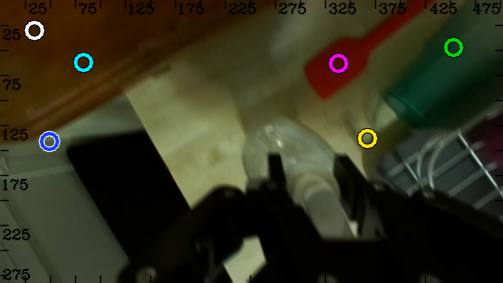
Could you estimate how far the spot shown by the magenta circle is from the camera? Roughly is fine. 392 mm
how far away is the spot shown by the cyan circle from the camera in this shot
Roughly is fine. 249 mm
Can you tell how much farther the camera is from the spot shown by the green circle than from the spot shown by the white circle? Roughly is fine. 79 mm
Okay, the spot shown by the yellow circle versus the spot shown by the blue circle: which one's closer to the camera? the spot shown by the yellow circle
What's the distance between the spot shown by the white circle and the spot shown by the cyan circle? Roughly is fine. 49 mm
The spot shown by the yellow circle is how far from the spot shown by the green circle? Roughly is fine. 143 mm
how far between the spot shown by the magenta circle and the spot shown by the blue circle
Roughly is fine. 800 mm
